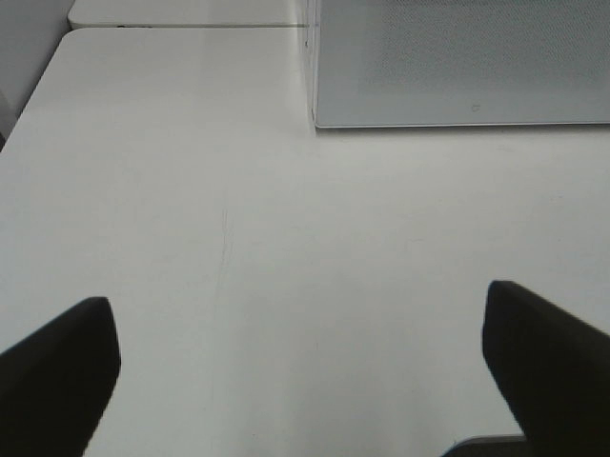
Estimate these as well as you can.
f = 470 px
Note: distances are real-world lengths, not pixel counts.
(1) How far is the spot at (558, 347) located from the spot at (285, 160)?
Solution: 44.1 centimetres.
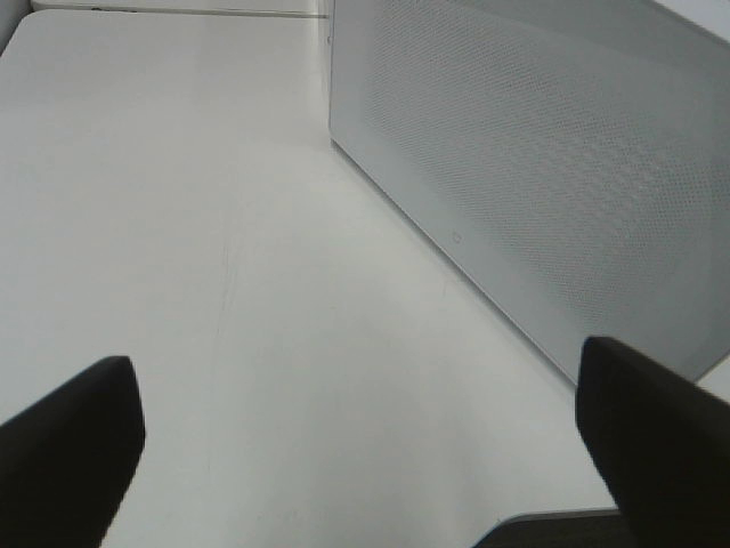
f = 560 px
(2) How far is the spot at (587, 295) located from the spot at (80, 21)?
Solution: 62.8 centimetres.
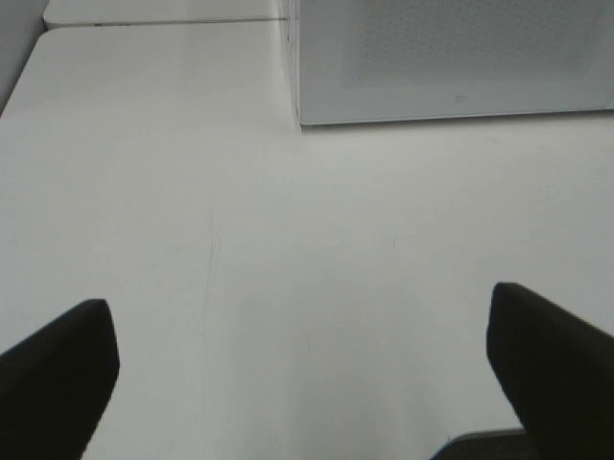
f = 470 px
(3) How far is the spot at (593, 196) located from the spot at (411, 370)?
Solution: 27.5 centimetres.
